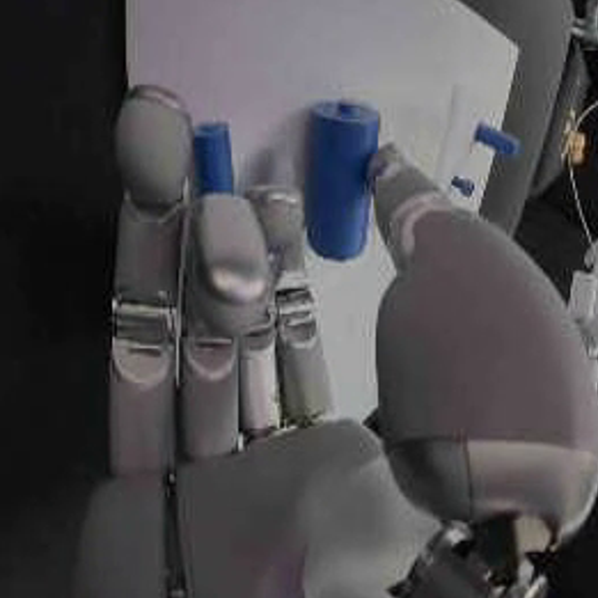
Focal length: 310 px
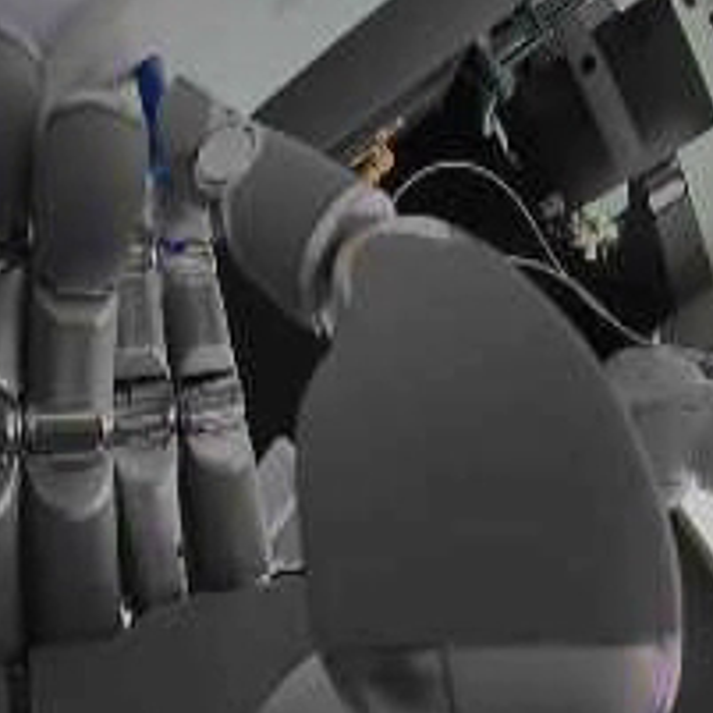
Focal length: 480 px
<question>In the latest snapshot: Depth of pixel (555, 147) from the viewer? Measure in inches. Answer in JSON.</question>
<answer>{"answer_in": 44.1}</answer>
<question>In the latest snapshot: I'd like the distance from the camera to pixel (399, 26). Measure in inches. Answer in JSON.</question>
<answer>{"answer_in": 11.5}</answer>
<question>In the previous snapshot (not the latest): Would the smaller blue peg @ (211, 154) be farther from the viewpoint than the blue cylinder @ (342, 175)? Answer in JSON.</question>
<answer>{"answer": false}</answer>
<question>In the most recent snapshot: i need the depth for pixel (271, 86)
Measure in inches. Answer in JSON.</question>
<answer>{"answer_in": 8.7}</answer>
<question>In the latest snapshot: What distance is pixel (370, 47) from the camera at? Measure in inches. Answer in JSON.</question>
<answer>{"answer_in": 11.6}</answer>
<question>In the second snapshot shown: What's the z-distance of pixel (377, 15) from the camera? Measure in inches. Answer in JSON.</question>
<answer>{"answer_in": 9.7}</answer>
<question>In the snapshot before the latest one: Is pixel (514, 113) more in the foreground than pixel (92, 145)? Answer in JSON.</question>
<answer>{"answer": false}</answer>
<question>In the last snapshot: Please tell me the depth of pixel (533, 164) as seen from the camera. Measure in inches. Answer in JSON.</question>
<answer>{"answer_in": 47.1}</answer>
